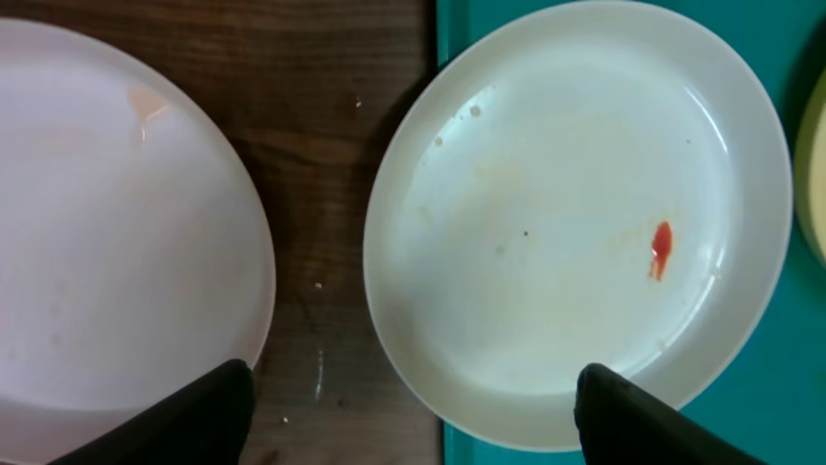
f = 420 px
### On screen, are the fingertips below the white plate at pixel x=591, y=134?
Yes.

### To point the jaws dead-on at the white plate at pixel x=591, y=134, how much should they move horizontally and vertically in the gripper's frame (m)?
To center the white plate at pixel x=591, y=134 on the tool axis, the gripper moves 0.077 m to the right and 0.031 m up.

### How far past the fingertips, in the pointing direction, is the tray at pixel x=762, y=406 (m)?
Along where the gripper points, the separation between its tips and the tray is 0.093 m.

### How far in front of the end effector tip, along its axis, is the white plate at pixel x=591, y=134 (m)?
The axial distance from the jaws to the white plate at pixel x=591, y=134 is 0.109 m.

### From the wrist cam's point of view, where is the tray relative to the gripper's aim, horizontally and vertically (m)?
The lateral and vertical move bringing the gripper in line with the tray is 0.192 m to the right and 0.113 m down.

